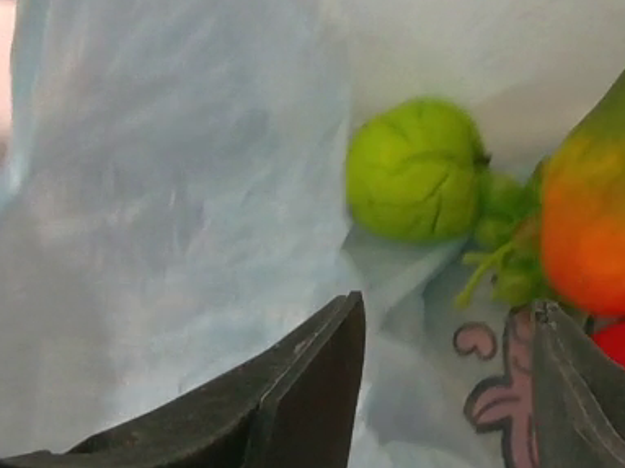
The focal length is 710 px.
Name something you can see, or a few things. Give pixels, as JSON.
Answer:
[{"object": "orange-green mango", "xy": [601, 204]}, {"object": "lime-green ball", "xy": [416, 170]}]

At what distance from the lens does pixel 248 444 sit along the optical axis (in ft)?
0.27

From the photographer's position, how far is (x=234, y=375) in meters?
0.11

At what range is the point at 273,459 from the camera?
8.5 cm

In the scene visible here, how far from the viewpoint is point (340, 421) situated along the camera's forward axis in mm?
123

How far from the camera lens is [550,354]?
109mm

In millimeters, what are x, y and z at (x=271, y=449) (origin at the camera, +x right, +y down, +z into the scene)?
(-4, 25, 84)

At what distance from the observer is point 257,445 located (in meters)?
0.08

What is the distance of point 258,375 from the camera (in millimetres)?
104

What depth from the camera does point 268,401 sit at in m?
0.09
